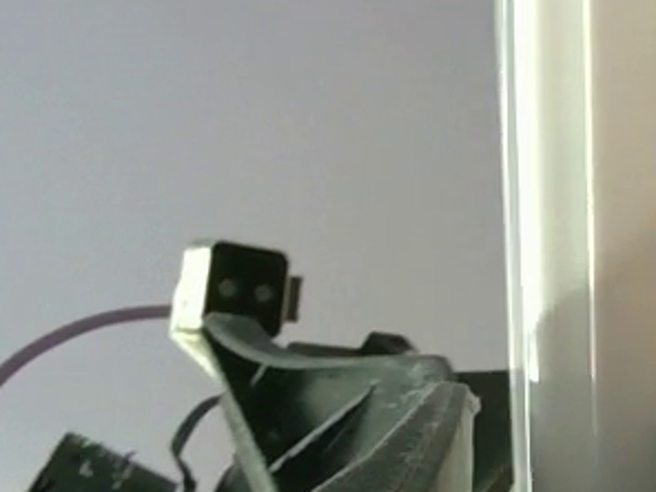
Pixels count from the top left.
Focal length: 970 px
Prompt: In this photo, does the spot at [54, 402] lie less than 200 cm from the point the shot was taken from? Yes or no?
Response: yes

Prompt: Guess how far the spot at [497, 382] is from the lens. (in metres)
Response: 0.378 m

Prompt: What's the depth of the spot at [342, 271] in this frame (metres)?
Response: 0.788 m

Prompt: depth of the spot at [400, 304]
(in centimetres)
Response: 78.9 cm

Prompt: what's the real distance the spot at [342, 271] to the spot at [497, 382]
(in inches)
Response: 16.3 in

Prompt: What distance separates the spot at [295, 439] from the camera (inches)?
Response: 14.6 in

